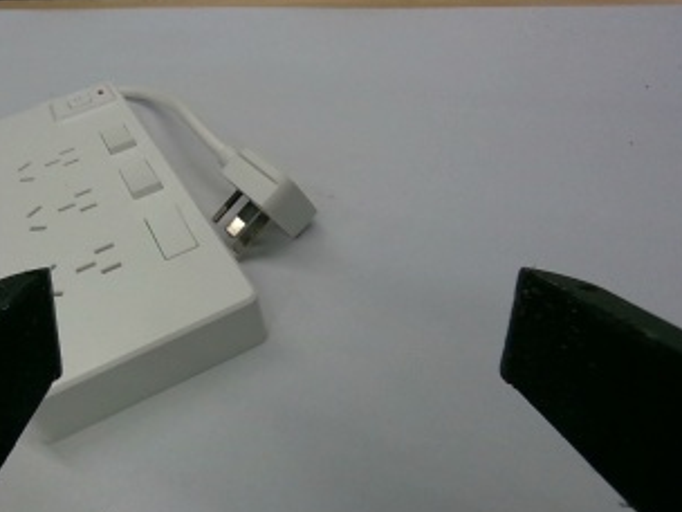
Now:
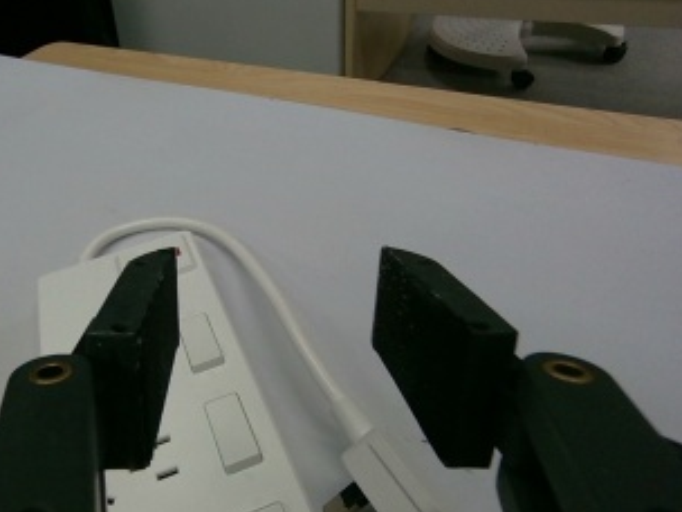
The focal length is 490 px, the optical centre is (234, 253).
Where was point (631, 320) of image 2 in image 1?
[467, 100]
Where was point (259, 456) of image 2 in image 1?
[159, 185]
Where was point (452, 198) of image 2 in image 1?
[338, 50]
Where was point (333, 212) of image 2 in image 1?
[239, 71]
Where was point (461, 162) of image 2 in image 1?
[348, 28]
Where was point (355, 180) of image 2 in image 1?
[260, 50]
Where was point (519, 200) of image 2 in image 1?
[392, 45]
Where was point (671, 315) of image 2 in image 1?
[497, 94]
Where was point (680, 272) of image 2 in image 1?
[509, 70]
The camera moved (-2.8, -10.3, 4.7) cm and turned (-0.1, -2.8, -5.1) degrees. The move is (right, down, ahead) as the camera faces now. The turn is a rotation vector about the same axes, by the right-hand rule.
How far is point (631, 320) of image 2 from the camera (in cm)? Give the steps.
Match in image 1: (467, 100)
Lens distortion: small
With the camera's turn undone = (467, 100) rotated by (0.1, 2.8, 5.1) degrees = (510, 118)
Parallax in y = 118 - 320 = -202 px
Pixels from centre = 118 - 253 = -135 px
Depth = (focal length * move down - pixels from centre * move ahead) / parallax = (490 * (-10.3) - (-135) * 4.7) / (-202) = (-5047 - (-634.5)) / (-202) = -4412.5 / (-202) = 21.8 cm
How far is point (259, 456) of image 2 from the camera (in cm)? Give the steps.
Match in image 1: (159, 185)
Lens distortion: small
With the camera's turn undone = (159, 185) rotated by (0.1, 2.8, 5.1) degrees = (190, 179)
Parallax in y = 179 - 456 = -277 px
Pixels from centre = 179 - 253 = -74 px
Depth = (focal length * move down - pixels from centre * move ahead) / parallax = (490 * (-10.3) - (-74) * 4.7) / (-277) = (-5047 - (-347.8)) / (-277) = -4699.2 / (-277) = 17.0 cm
